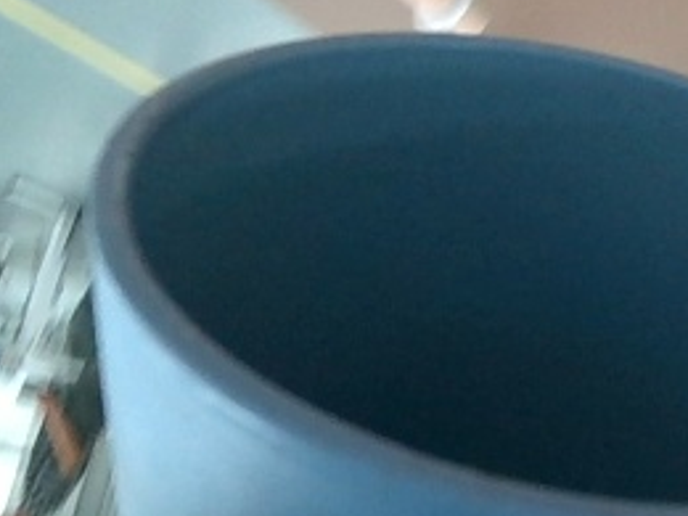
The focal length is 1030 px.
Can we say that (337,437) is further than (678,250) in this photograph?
No

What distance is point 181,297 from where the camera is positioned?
4.09 inches

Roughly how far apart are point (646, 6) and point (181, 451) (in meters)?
0.581

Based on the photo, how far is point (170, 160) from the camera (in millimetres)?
95

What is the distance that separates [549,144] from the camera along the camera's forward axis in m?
0.118

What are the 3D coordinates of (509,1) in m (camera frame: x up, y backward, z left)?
(0.162, -0.638, -0.104)

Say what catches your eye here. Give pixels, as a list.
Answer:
- cup [541, 477]

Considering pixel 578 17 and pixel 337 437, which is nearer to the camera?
pixel 337 437

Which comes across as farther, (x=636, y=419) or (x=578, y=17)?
(x=578, y=17)

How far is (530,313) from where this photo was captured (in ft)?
0.425

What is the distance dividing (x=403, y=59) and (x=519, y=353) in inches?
1.69

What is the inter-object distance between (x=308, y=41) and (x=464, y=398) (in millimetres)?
53

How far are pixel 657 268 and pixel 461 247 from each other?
2.4cm

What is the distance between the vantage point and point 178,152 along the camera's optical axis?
0.318 ft

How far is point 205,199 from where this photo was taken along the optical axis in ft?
0.340

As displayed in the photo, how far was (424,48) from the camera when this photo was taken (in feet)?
0.365

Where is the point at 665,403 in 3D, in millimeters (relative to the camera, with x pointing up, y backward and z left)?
(-18, -124, -40)

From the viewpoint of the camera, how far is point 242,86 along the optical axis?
10.2cm
